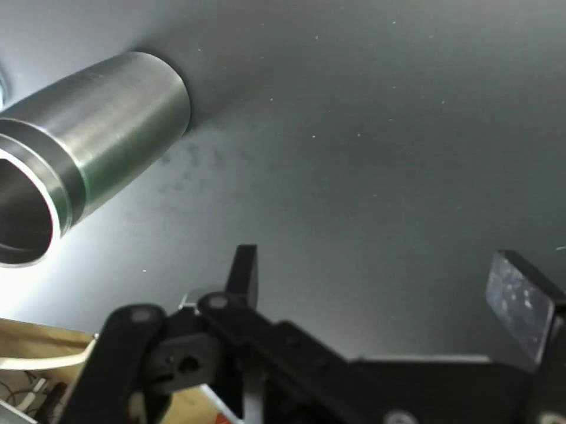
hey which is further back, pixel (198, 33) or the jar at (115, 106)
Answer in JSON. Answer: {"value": "pixel (198, 33)"}
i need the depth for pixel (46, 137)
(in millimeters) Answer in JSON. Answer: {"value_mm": 259}
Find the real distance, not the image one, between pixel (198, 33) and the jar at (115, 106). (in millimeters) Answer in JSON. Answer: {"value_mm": 136}
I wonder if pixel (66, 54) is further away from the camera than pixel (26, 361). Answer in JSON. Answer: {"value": false}
